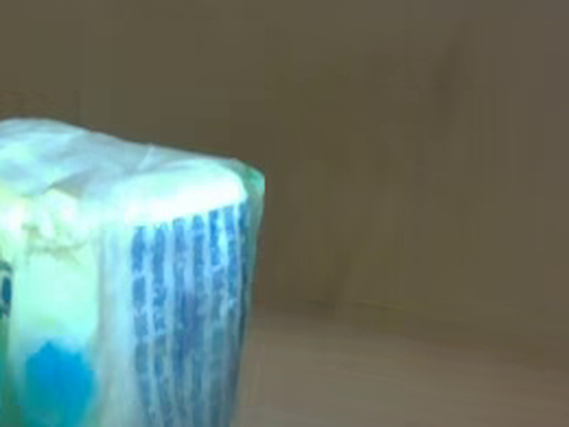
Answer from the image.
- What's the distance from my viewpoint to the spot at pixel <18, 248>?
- 6.2 cm
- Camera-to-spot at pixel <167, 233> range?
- 6.8 cm
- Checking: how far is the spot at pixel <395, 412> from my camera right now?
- 40.9 cm
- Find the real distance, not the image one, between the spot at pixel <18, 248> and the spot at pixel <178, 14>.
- 22.3 cm
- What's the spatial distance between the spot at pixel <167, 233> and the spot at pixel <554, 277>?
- 34.7 cm
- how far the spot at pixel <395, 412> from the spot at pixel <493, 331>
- 7.4 cm
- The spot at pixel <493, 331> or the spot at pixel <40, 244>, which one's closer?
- The spot at pixel <40, 244>
